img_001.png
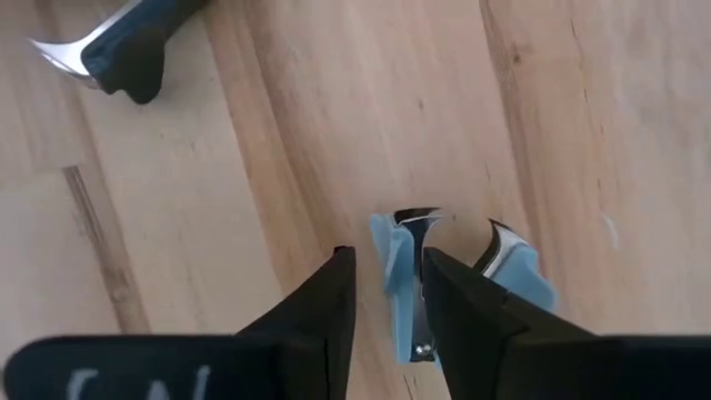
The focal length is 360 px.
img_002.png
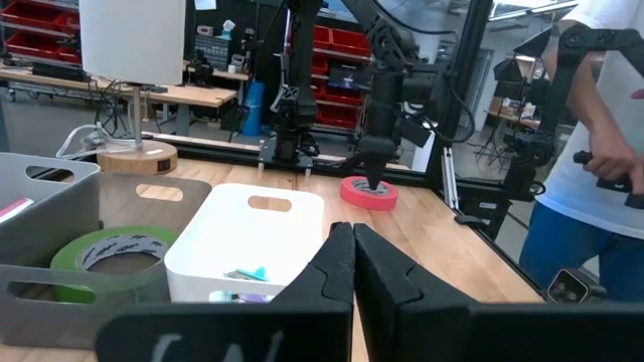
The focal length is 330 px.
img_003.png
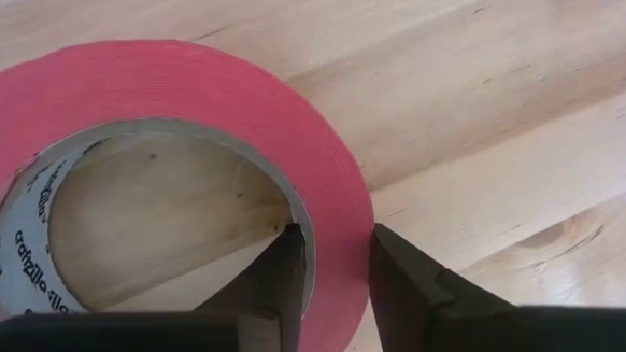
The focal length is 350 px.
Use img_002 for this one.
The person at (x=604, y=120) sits 60.8 cm from the camera.
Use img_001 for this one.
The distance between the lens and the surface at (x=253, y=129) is 11.8 cm.
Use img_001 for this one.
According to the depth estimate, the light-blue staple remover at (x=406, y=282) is 11.0 cm from the camera.
